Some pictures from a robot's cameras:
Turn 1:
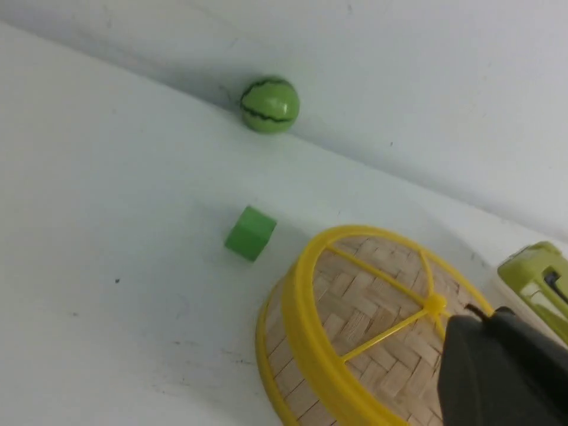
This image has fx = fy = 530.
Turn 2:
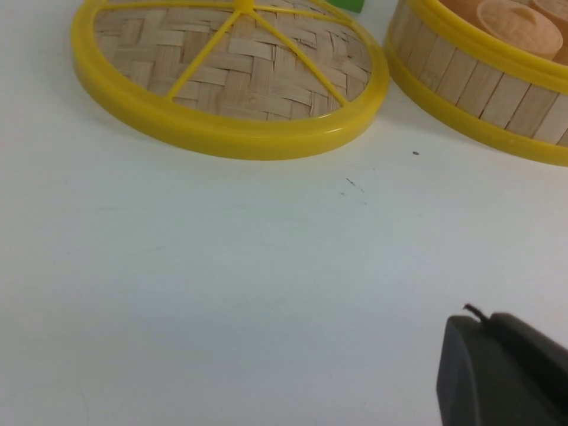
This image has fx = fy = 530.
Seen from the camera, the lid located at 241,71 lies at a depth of 33.7 cm.
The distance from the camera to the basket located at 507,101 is 36.2 cm.
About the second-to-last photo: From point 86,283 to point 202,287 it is 10.3 cm.
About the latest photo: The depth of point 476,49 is 35.5 cm.
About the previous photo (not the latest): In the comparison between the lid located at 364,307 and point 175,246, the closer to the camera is the lid located at 364,307.
